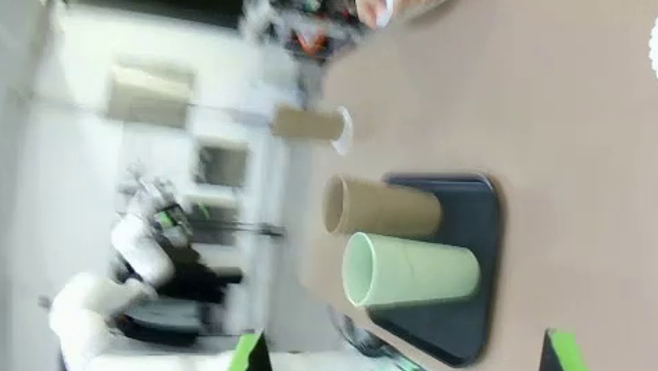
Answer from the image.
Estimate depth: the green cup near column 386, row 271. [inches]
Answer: 22.1 in.
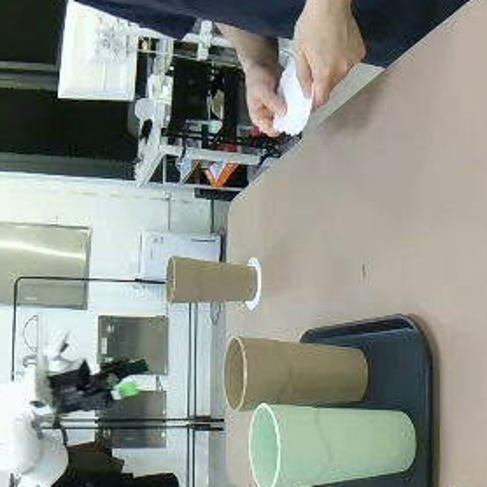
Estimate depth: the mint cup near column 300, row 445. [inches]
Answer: 22.9 in.
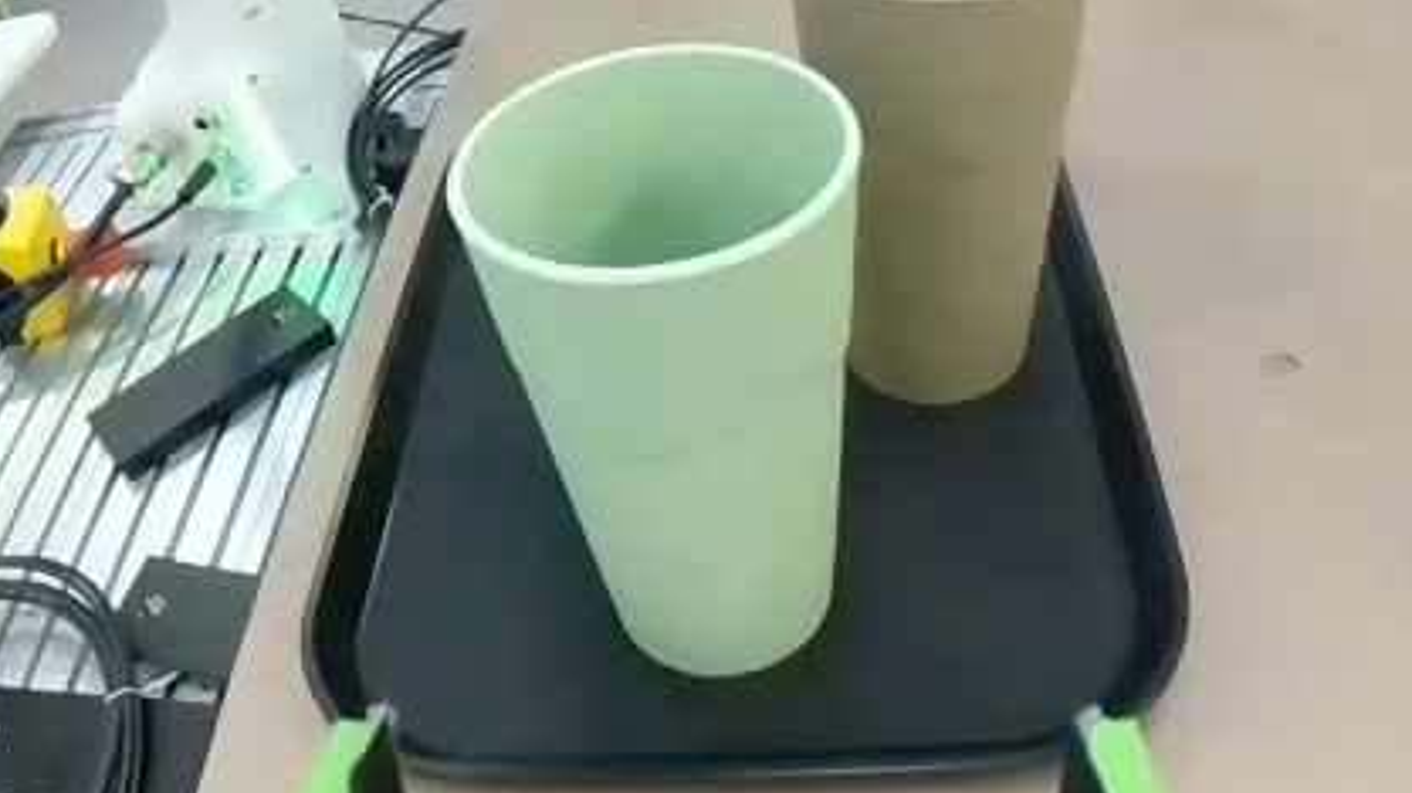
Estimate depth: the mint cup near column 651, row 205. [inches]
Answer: 11.8 in.
